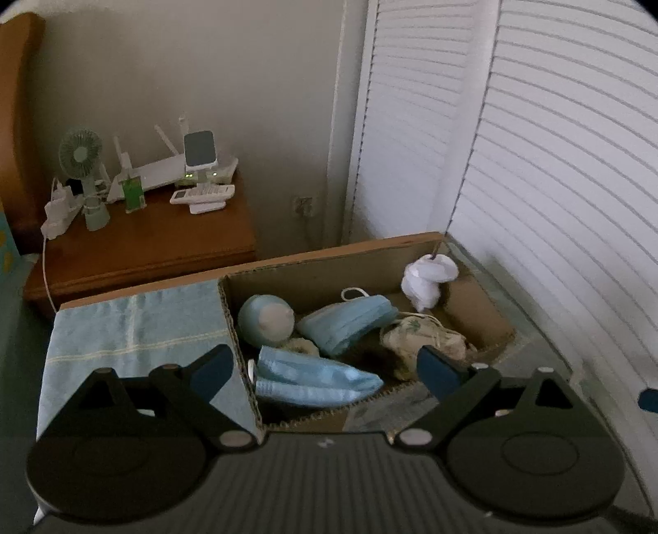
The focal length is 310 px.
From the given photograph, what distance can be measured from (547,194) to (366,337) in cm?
27.6

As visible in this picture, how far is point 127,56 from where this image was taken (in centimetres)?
47.4

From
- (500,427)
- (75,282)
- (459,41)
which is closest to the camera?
(500,427)

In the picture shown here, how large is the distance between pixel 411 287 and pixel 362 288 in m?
0.050

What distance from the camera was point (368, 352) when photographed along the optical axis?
10.88 inches

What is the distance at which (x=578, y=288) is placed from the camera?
0.871 feet

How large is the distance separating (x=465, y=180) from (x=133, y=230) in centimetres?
59.4

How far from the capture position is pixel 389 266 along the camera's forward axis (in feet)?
1.001

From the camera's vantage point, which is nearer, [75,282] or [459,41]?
[459,41]

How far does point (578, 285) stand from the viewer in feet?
0.866

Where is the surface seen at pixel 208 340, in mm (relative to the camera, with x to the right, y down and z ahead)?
(-114, 63, 279)

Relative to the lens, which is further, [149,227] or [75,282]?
[149,227]

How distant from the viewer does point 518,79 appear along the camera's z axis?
271 mm

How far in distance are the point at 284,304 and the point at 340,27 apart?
776 millimetres

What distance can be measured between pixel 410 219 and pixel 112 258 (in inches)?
23.54

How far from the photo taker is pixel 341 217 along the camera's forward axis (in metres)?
1.001

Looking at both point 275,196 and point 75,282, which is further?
point 275,196

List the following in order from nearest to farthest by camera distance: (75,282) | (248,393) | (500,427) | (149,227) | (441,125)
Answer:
1. (500,427)
2. (248,393)
3. (75,282)
4. (441,125)
5. (149,227)

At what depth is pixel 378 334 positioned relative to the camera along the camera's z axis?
0.288 meters

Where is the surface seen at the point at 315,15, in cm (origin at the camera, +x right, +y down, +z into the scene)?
(-2.6, -67.0, 57.4)

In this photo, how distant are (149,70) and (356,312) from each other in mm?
747

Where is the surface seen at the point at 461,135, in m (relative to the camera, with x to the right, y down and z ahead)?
(0.205, -0.211, 0.394)

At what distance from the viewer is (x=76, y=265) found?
41.8 centimetres
